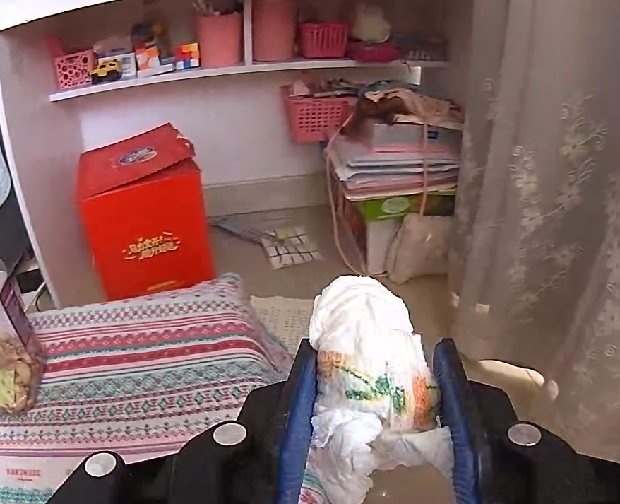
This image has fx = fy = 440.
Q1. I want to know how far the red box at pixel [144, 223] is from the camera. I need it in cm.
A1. 81.9 centimeters

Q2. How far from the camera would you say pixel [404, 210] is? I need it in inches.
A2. 34.1 inches

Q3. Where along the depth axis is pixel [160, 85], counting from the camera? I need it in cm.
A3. 103.5 centimeters

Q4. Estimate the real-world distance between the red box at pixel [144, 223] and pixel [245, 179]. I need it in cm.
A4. 46.3 centimeters

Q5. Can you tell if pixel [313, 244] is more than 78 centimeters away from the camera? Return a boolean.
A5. True

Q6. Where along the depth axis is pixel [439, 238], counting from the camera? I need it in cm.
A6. 85.8 centimeters

